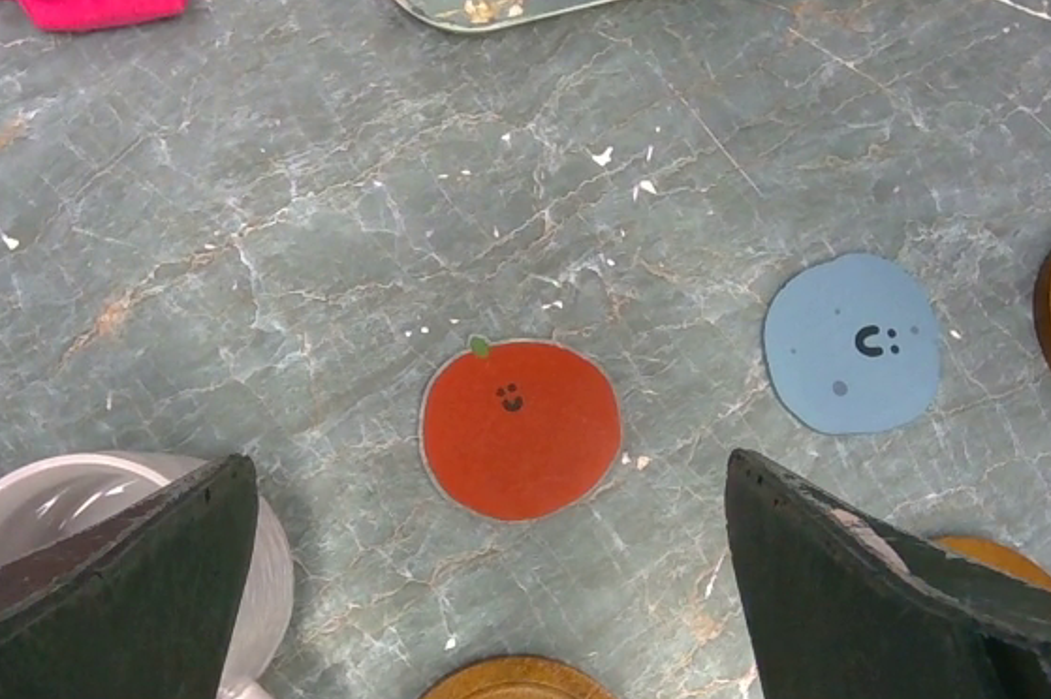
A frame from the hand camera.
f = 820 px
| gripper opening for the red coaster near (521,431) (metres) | 0.087 |
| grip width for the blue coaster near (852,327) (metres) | 0.083 |
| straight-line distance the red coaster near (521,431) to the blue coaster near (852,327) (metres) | 0.160 |
